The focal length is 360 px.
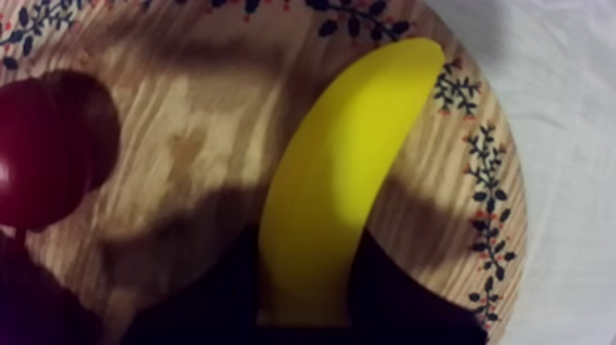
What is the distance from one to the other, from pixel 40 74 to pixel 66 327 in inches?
3.99

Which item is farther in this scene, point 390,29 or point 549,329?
point 549,329

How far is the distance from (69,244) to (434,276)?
0.506ft

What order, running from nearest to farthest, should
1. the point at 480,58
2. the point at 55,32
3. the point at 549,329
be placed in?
1. the point at 55,32
2. the point at 480,58
3. the point at 549,329

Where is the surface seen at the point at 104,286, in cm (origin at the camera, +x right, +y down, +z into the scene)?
(-8.8, 4.6, 12.2)

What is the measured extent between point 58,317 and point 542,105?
0.236 metres

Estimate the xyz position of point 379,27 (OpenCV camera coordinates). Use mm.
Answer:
(22, -51, 117)

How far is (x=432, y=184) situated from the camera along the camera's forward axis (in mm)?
135

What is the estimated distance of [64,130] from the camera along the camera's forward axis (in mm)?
81

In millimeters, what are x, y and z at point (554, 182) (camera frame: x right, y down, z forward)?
(122, 4, 155)

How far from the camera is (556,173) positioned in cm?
15.5

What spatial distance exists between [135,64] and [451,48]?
114 mm

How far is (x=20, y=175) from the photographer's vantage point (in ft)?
0.230

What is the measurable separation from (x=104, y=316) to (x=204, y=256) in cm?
5.7

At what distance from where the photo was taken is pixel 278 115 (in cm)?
12.1

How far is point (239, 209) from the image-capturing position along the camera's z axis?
0.415 ft

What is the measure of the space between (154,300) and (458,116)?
0.465 ft

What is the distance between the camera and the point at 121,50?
0.103 metres

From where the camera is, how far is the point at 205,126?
117 millimetres

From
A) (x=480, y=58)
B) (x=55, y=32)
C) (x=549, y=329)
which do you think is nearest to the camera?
(x=55, y=32)

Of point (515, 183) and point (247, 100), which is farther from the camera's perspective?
point (515, 183)

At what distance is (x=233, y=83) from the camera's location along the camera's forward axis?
115 millimetres

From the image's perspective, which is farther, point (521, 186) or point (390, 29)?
point (521, 186)
